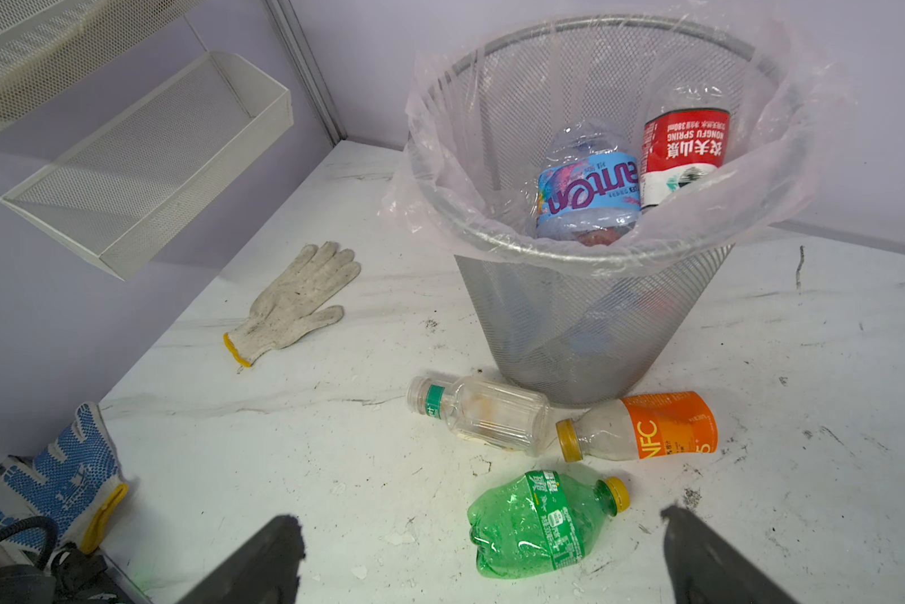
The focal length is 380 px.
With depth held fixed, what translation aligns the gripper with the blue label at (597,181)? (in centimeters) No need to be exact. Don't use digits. eleven centimetres to the right, four centimetres up
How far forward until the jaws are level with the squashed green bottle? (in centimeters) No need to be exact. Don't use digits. seventeen centimetres
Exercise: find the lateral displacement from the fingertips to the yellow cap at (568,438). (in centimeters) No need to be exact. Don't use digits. ten centimetres to the right
